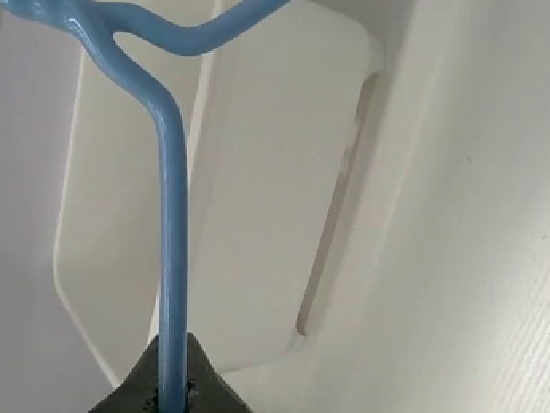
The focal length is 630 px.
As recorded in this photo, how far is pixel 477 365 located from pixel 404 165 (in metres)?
0.16

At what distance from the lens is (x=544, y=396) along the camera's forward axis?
0.39 metres

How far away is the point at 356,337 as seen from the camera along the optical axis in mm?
520

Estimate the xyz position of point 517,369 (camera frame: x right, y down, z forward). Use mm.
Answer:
(150, 102, 406)

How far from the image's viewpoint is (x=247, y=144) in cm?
44.7

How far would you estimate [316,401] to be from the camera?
1.815ft

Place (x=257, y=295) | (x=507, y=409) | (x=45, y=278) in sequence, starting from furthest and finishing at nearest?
(x=45, y=278) > (x=257, y=295) > (x=507, y=409)

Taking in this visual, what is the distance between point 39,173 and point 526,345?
480mm

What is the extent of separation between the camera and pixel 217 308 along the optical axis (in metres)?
0.48

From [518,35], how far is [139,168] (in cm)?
39.7

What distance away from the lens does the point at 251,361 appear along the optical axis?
0.54 metres

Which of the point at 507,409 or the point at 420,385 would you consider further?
the point at 420,385

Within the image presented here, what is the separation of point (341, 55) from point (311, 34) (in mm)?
35

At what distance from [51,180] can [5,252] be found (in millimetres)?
92

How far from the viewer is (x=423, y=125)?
0.48 meters

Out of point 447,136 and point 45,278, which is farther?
point 45,278

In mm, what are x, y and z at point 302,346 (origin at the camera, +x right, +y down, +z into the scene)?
(24, 129, 572)

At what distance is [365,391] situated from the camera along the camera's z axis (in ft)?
1.66

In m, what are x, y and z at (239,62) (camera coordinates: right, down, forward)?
(-0.024, -0.094, 0.421)

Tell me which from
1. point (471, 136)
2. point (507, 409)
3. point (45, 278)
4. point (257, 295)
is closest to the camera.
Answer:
point (507, 409)

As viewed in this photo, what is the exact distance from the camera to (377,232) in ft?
1.68

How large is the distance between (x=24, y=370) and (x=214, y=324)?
33.2 cm

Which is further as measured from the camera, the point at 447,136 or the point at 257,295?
the point at 257,295
